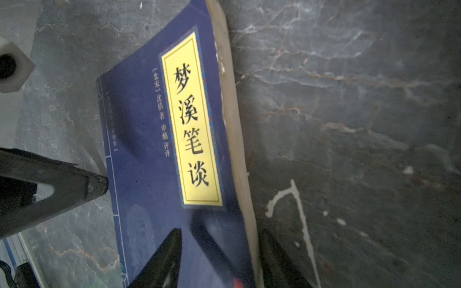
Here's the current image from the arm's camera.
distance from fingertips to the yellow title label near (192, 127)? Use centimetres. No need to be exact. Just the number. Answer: 6
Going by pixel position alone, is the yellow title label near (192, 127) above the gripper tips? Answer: yes
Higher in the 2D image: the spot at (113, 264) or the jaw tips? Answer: the jaw tips
